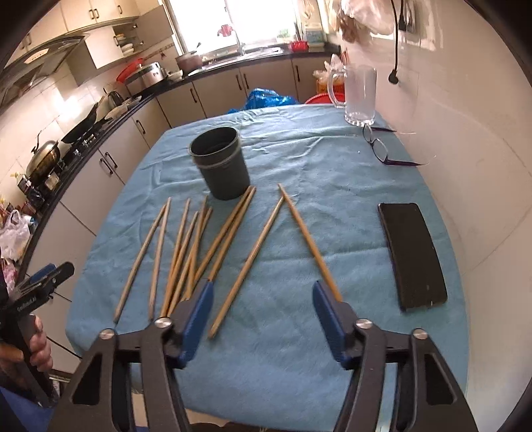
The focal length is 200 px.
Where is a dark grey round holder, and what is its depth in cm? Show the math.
Position in the image: (233, 176)
Opposite edges: (201, 174), (242, 154)
Apparent size = sqrt((242 - 201)^2 + (174 - 154)^2) = 46 px
Real size ≈ 6.9 cm
Distance from the camera = focal length * real size / apparent size = 200 * 6.9 / 46 = 30.0 cm
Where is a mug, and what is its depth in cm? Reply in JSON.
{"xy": [359, 78], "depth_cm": 32.0}
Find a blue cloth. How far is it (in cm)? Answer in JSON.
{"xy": [268, 369], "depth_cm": 18.4}
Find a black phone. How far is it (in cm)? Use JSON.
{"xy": [418, 273], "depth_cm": 19.8}
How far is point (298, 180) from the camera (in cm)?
33.7
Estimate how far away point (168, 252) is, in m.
0.304
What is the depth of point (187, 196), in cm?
37.1
